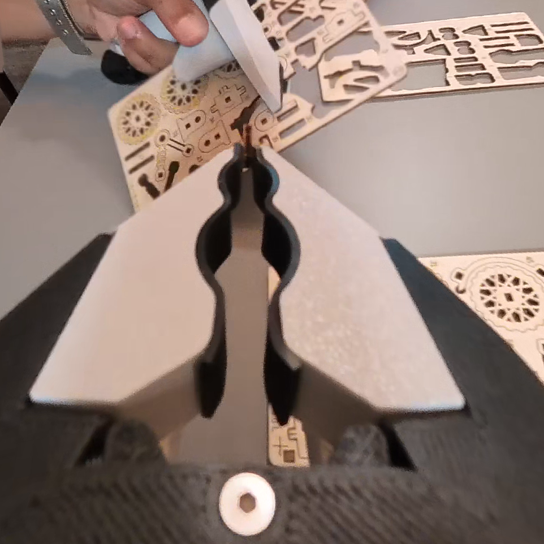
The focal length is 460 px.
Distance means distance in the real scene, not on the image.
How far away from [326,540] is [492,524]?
1.8cm

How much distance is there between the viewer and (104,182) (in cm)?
28.2

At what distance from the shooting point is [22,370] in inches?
2.76

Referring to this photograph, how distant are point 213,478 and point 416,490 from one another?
0.02 meters

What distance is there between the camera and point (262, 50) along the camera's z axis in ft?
0.72

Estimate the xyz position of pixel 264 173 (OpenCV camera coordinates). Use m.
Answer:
(-0.002, -0.027, 0.117)

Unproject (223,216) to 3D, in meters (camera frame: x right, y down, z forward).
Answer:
(-0.011, -0.014, 0.101)

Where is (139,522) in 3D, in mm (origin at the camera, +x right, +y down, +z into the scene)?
(-14, 25, 54)

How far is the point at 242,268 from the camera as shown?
24.1cm

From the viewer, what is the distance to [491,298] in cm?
21.9

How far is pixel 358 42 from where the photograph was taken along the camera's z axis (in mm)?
337

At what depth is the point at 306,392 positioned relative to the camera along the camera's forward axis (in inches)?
2.97

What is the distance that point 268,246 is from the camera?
112 millimetres

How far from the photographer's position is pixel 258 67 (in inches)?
8.57
